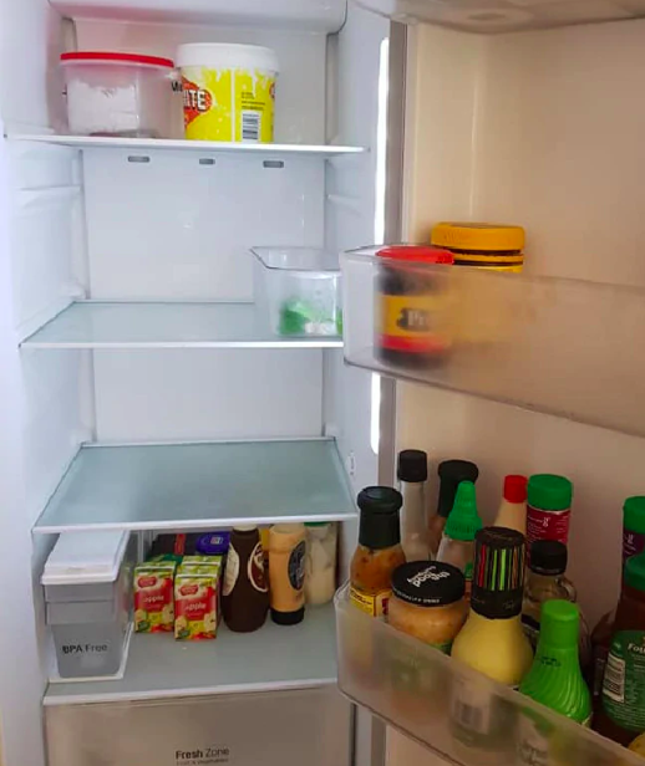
Which is at less depth: the white tub with red lid located at 118,93 or the bottle with green label located at 559,664? Answer: the bottle with green label
Is the sauce bottle located at 491,639 nearer than 2 metres to the camera or not? (yes/no) Answer: yes
Say the depth of the black and yellow jar located at 412,306. Answer: 1.17 metres
Which is closer: the condiment jar located at 376,550, the clear plastic storage container located at 89,601? Answer: the condiment jar
How far away from the viewer does pixel 117,419 sit? Answer: 1.98 metres
I need to know if pixel 593,174 is closer than 0.5 metres to the camera. (yes/no) Answer: no
How far away does pixel 498,69 sit from the point where this was shot? Answer: 1.29 metres
Could you estimate how far pixel 471,634 is from the camera? Answer: 1.18 metres
